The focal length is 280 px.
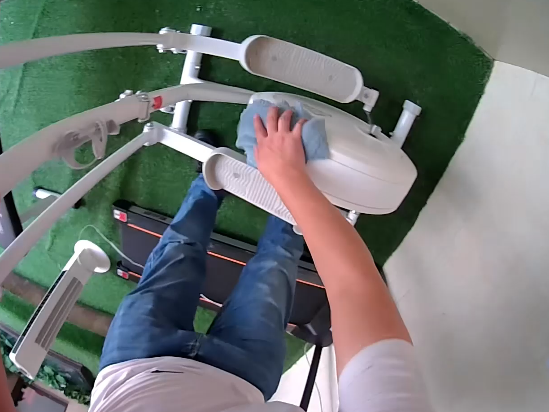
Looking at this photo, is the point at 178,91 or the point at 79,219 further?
the point at 79,219

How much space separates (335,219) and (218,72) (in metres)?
0.735

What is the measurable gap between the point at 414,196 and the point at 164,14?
1260 millimetres

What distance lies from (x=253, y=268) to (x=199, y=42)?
2.103 ft

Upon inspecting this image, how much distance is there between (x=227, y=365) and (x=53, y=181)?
1.310m

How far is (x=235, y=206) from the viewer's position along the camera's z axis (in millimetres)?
1205

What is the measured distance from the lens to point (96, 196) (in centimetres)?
115.1

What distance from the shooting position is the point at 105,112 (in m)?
0.414

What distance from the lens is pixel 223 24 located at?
783mm

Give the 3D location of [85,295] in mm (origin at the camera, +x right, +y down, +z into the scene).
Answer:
(-1396, 659, 1633)

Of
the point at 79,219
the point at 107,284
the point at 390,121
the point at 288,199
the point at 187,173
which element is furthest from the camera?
the point at 107,284

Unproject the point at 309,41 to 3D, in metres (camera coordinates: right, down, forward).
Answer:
(0.136, -0.562, 0.826)

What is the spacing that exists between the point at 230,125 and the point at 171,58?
1.105 feet

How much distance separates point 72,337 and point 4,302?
0.712 m

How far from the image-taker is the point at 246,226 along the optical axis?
4.051 feet

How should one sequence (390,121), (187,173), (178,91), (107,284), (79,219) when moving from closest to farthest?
(178,91), (390,121), (187,173), (79,219), (107,284)

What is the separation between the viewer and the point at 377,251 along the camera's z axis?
1.355 meters

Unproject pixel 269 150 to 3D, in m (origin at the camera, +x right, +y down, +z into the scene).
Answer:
(-0.009, -0.109, 0.532)

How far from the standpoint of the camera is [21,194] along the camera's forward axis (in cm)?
111.5

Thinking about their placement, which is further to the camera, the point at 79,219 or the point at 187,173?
the point at 79,219

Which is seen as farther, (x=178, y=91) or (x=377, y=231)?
(x=377, y=231)

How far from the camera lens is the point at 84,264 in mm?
1242

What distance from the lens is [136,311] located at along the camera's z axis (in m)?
0.513
